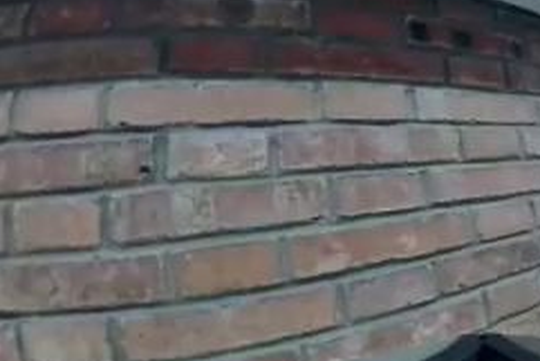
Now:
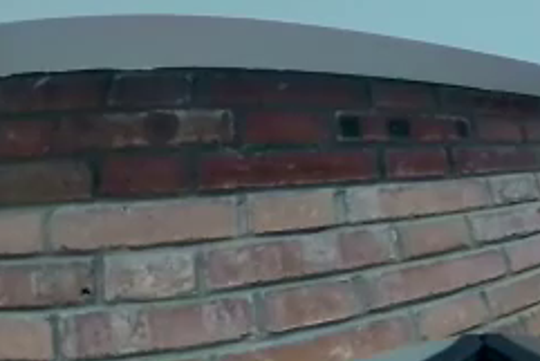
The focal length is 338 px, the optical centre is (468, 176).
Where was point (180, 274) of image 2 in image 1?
[252, 153]
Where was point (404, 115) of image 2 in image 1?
[467, 28]
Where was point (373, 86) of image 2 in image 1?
out of view
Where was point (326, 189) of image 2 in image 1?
[397, 85]
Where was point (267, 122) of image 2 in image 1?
[342, 16]
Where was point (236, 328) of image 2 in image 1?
[307, 210]
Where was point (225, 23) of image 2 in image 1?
out of view
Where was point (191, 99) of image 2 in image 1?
out of view
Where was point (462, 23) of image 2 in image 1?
out of view
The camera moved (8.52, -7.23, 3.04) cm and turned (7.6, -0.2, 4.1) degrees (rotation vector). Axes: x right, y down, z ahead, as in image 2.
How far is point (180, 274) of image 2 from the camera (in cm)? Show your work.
Match in image 1: (252, 153)
Lens distortion: too large to triangulate
Estimated depth: about 29.9 cm
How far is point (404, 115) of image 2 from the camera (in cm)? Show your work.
Match in image 1: (467, 28)
Lens distortion: too large to triangulate
Estimated depth: about 52.2 cm
